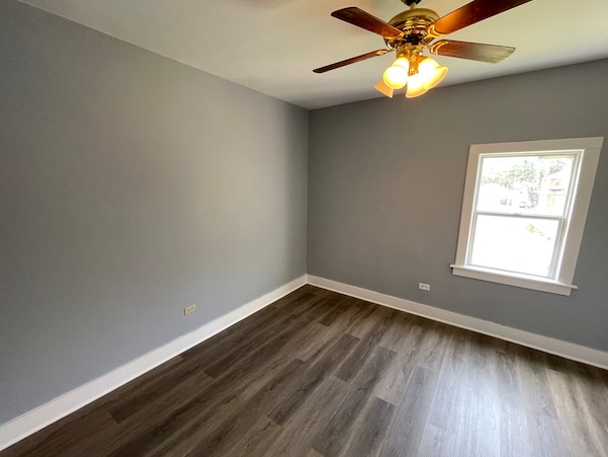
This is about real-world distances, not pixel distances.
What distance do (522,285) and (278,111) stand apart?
3.26 metres

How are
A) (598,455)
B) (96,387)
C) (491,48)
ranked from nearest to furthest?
1. (491,48)
2. (598,455)
3. (96,387)

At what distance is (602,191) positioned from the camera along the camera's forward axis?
212 cm

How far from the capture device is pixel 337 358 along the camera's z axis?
238 cm

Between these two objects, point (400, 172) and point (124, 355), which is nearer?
point (124, 355)

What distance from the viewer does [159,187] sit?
84.3 inches

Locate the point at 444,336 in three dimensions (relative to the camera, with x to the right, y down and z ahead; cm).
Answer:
(150, 116, 270)

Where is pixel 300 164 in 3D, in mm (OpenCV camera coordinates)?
(-41, -916, 3676)

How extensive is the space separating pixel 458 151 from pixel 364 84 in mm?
1208

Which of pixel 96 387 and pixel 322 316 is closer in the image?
pixel 96 387

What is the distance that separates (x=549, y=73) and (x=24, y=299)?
429cm

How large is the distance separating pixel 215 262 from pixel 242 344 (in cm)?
87

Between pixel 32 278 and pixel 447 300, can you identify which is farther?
pixel 447 300

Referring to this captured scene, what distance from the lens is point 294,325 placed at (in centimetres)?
290

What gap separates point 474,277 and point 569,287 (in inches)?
28.0

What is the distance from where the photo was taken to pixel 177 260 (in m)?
2.34

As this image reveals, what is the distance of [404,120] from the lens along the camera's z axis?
295 centimetres

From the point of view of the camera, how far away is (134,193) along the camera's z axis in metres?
1.99

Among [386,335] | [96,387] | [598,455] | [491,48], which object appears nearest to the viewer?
[491,48]

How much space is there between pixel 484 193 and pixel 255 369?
287 cm

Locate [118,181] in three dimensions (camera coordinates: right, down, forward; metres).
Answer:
(-1.38, -0.35, 1.91)

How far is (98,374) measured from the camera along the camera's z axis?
1.92 meters

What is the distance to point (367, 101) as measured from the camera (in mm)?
3160
